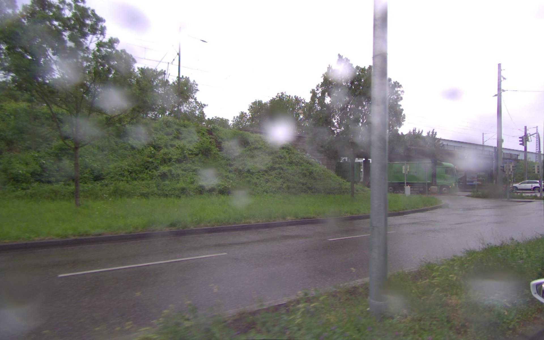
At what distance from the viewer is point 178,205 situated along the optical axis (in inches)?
487

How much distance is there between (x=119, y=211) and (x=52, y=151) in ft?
27.3

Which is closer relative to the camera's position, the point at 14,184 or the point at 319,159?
the point at 14,184

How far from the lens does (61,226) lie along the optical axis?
25.7 feet

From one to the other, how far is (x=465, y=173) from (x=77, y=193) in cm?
6658

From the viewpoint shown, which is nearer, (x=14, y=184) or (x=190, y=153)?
(x=14, y=184)

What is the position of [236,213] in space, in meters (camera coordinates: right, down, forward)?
(-1.42, 1.48, 10.45)

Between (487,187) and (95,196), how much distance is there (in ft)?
110

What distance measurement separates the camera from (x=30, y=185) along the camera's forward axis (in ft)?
40.7

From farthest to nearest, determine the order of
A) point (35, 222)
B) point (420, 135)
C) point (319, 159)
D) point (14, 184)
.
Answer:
point (420, 135), point (319, 159), point (14, 184), point (35, 222)

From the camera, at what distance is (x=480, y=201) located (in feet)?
66.3

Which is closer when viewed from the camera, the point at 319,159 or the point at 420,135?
the point at 319,159

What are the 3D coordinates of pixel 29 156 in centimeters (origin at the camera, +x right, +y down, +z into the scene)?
(-1282, -76, 1460)

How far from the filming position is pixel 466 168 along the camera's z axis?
5724cm

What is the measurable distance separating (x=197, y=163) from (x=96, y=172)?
6.09 meters

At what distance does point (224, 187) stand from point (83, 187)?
6933 mm

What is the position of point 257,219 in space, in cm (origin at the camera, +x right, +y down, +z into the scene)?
(-63, 169, 1029)

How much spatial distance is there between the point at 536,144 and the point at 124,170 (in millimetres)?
36085

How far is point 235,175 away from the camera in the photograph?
63.3ft

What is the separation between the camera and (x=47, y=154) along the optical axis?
629 inches

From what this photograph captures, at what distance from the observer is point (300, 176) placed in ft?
73.3

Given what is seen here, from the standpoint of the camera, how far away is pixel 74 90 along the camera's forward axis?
1068cm

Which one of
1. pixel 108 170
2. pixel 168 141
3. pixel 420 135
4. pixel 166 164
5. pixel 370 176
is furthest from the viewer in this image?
pixel 420 135
